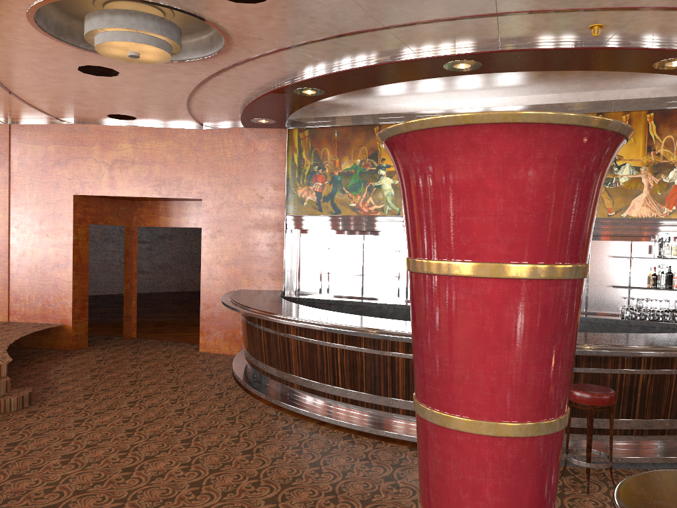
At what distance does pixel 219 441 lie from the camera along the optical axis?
5.32 m

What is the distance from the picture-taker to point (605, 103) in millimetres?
7323

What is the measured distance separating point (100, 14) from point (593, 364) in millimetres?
5017

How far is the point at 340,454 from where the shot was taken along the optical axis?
5.07 m

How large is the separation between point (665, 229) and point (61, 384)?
24.9 ft

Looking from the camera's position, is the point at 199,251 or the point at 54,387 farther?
the point at 199,251

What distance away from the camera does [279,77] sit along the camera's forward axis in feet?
21.0

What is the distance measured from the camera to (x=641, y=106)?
717 cm

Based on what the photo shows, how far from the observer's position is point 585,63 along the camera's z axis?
5398 millimetres

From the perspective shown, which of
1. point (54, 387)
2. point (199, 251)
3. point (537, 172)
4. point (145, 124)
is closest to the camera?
point (537, 172)

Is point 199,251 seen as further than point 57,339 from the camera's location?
Yes

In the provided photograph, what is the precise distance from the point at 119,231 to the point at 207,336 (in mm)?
10676

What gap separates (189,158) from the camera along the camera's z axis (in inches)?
367

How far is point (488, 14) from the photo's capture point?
447cm

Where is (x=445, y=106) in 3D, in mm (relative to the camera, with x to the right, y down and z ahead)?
(1472, -2141, 8085)

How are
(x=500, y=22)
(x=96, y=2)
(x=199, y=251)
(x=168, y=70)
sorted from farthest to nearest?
(x=199, y=251)
(x=168, y=70)
(x=96, y=2)
(x=500, y=22)

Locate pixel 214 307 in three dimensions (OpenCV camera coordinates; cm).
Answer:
(-197, 72, 933)

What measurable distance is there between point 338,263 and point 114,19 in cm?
508

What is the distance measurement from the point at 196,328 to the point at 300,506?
8496 millimetres

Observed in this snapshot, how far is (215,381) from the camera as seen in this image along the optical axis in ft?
24.6

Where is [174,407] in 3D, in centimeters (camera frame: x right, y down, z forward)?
(-178, 157, 634)

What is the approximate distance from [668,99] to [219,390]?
6449mm
